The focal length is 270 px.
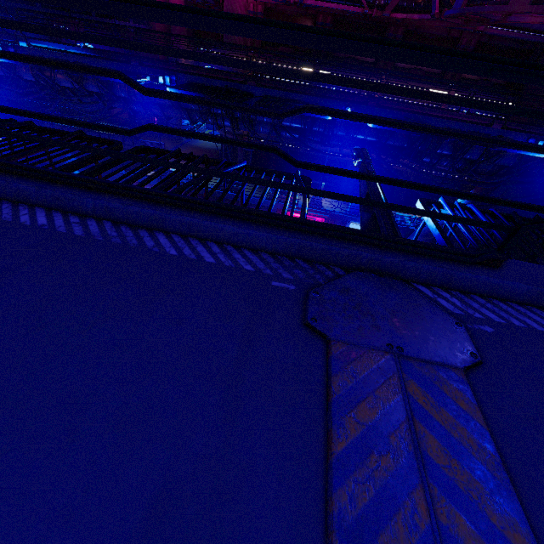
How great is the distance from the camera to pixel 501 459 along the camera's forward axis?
124cm

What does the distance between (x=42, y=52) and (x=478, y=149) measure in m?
20.3

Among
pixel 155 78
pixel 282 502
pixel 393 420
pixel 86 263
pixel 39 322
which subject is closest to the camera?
pixel 282 502

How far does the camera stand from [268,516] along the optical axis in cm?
98

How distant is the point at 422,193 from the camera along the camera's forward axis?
49.2 ft

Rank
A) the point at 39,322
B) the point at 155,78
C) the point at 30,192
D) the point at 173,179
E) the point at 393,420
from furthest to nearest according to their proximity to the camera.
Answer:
1. the point at 155,78
2. the point at 173,179
3. the point at 30,192
4. the point at 39,322
5. the point at 393,420

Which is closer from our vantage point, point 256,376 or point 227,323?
point 256,376

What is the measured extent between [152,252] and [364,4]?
21848mm

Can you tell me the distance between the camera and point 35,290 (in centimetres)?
164

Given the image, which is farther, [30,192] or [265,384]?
[30,192]

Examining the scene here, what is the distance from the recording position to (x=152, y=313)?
5.31 ft

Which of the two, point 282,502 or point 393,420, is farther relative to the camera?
point 393,420

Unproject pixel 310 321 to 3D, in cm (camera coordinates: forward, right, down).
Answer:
(168, 24, 31)

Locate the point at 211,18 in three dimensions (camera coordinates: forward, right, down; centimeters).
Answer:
(154, -34, -143)

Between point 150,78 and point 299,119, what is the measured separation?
6.56m

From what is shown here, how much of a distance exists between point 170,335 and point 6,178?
2.24 meters

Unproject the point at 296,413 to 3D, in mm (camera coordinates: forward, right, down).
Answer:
(1276, 114, 664)

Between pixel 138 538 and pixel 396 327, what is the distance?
1.58 metres

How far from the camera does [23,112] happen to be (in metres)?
2.10

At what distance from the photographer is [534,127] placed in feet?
45.7

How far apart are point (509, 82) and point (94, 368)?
29975mm

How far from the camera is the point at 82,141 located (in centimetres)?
440

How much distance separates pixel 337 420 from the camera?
1.25m
